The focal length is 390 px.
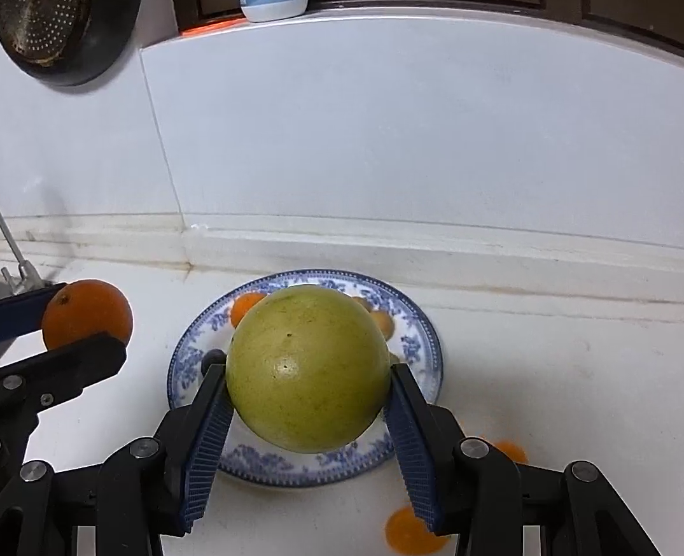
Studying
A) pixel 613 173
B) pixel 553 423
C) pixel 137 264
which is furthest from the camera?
pixel 137 264

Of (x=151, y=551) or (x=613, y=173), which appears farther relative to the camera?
(x=613, y=173)

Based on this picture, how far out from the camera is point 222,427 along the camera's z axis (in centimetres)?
10.0

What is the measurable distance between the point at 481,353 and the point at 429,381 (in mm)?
64

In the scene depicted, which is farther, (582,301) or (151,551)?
(582,301)

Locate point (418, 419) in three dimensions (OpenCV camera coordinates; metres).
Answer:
(0.019, 0.034, 0.090)

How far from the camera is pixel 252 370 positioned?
9.9cm

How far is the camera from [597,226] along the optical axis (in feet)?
1.044

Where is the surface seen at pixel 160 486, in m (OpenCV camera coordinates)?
(-0.037, 0.044, 0.067)

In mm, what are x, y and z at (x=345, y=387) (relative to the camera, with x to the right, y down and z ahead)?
(1, 28, 97)

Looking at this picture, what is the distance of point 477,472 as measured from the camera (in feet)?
0.232

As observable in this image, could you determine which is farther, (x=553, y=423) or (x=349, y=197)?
(x=349, y=197)

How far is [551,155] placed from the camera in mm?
289

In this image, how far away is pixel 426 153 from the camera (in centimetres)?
31.3

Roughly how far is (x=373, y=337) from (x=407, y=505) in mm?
174

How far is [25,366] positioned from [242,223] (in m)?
0.312

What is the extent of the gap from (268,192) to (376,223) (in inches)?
4.24

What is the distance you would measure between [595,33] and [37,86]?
58.2 cm

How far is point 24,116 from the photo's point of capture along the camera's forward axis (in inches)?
13.48

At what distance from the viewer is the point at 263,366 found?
9.8 cm

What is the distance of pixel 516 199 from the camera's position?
0.322m

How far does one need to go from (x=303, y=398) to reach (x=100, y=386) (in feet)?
0.963

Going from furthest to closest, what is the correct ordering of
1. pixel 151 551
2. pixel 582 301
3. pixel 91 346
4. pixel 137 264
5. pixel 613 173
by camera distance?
pixel 137 264 → pixel 582 301 → pixel 613 173 → pixel 91 346 → pixel 151 551
